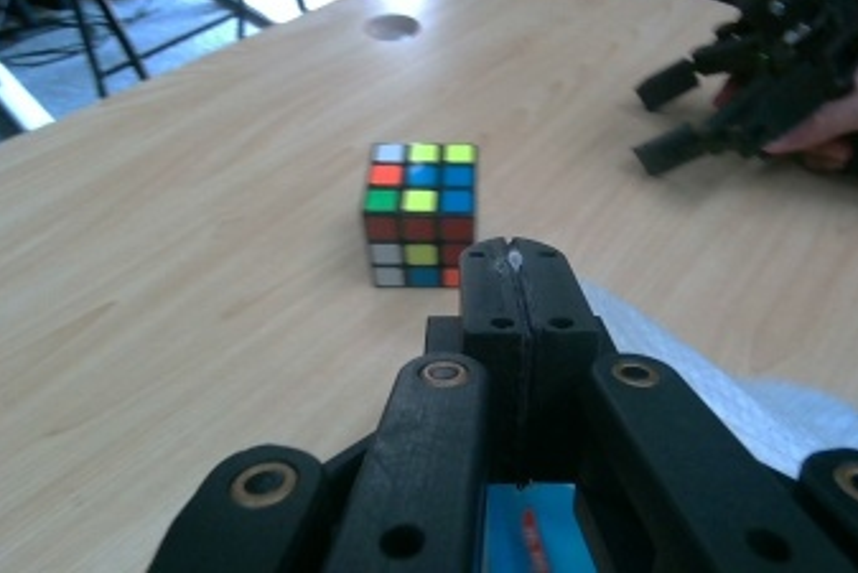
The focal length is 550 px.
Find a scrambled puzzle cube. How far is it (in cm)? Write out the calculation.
Location: (421, 184)
Endpoints: (420, 143), (420, 286)
Span in the image = 286 - 143 = 143 px
Actual span ≈ 7.6 cm
Depth = focal length × actual span / span in the image = 550 × 7.6 / 143 = 29.2 cm
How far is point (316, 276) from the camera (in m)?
0.312
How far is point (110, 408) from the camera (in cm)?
26.1
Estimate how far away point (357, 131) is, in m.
0.398
